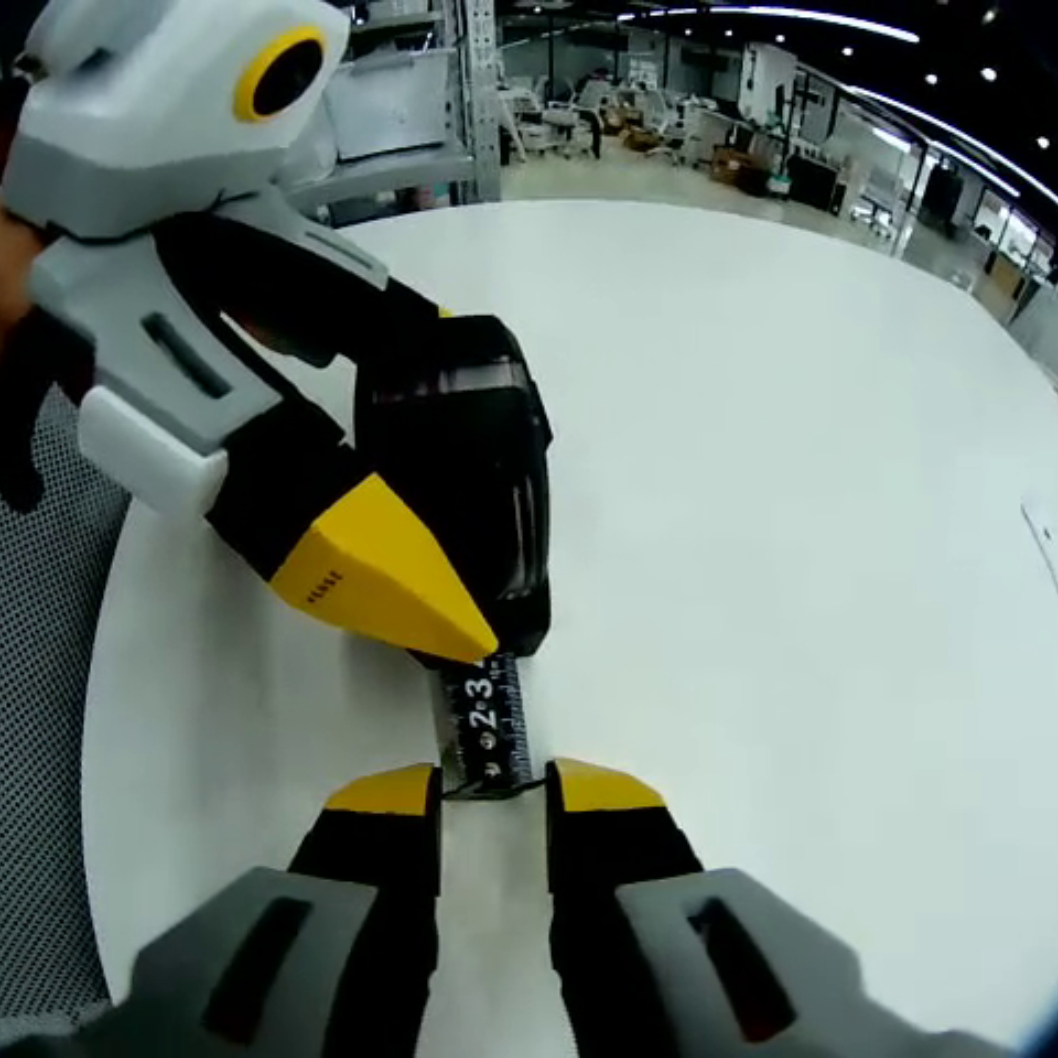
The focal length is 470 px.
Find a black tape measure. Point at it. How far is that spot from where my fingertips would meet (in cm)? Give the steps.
Where the fingertips would meet: at (514, 758), depth: about 12.5 cm
Black tape measure: at (488, 748), depth: about 12.2 cm
Ahead = object depth - fingertip depth = 12.2 - 12.5 = -0.3 cm
Right of the fingertips: about -0.7 cm
Down from the fingertips: about -0.5 cm
Total distance = sqrt(ahead^2 + right^2 + down^2) = sqrt((-0.3)^2 + (-0.7)^2 + (-0.5)^2) = 0.9 cm
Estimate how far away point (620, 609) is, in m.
0.156
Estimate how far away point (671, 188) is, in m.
2.595
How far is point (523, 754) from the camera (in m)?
0.125
